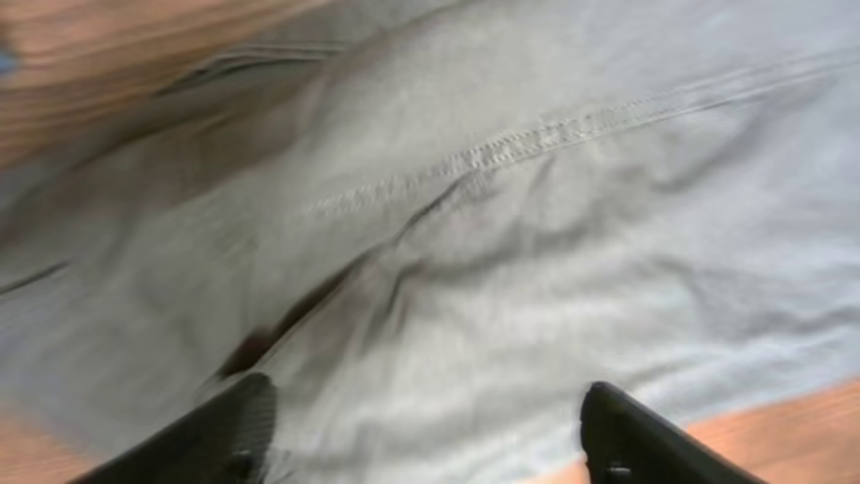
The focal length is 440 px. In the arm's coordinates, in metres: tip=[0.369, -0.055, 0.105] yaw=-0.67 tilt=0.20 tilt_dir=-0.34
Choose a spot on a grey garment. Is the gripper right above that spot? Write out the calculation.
Grey garment: at (562, 168)
Going straight down, the gripper lands at: (382, 219)
Offset right in the picture ≈ 0.087 m
Offset up in the picture ≈ 0.022 m
Picture right, in the arm's axes = (cos(yaw), sin(yaw)) = (cos(-0.67), sin(-0.67)) = (0.784, -0.621)
Picture up, in the arm's axes = (-sin(yaw), cos(yaw)) = (0.621, 0.784)
Move = offset right × picture right + offset up × picture up = 0.087 × (0.784, -0.621) + 0.022 × (0.621, 0.784) = (0.082, -0.037) m
Target = tip + move = (0.369, -0.055) + (0.082, -0.037) = (0.451, -0.092) m
Length of the move = √(0.082² + (-0.037)²) = 0.090 m
Lined up (within 0.02 m)? 0.090 ≥ 0.02, so no
